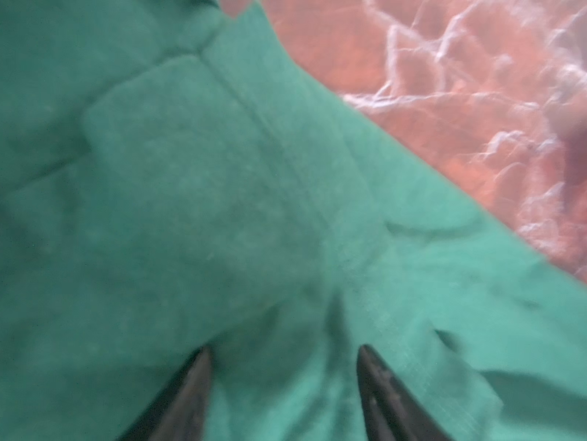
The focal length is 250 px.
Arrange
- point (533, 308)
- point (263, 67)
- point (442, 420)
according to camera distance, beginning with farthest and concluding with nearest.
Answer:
point (533, 308) > point (442, 420) > point (263, 67)

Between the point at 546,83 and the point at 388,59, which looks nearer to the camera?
the point at 388,59

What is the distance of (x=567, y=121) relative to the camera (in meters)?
0.167

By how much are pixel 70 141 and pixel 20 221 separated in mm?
28

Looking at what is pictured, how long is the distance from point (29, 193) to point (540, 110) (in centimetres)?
25.8

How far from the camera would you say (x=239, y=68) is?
3.76 inches

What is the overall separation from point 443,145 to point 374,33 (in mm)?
64

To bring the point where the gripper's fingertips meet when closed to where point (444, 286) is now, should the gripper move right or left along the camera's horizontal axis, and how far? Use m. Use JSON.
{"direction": "right", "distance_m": 0.082}

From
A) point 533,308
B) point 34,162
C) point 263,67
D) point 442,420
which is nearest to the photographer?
point 34,162

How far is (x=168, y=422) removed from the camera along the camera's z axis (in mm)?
62

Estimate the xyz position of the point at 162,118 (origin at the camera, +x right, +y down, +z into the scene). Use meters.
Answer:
(-0.047, -0.034, 0.087)

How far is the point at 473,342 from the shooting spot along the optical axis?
5.37 inches

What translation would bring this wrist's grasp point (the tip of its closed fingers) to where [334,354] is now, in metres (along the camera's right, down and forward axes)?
(0.022, 0.003, 0.013)

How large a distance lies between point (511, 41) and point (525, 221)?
0.328 ft

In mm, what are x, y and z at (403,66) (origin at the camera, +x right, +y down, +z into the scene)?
(55, -72, 127)

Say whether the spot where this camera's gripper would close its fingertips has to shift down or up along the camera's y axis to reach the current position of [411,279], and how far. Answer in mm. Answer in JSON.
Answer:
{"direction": "up", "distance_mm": 24}

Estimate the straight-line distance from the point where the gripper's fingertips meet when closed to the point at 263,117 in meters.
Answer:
0.089

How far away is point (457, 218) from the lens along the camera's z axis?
13.3 cm

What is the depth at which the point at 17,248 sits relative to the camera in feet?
0.246

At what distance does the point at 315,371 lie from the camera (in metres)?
0.104

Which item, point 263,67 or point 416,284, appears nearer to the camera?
point 263,67

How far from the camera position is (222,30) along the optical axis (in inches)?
3.72

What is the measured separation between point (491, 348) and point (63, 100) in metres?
0.220

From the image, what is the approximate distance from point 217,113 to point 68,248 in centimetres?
6.7

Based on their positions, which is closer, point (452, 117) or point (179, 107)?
point (179, 107)

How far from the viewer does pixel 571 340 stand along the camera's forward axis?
162 millimetres

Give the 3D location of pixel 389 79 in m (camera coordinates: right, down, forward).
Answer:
(0.047, -0.065, 0.124)
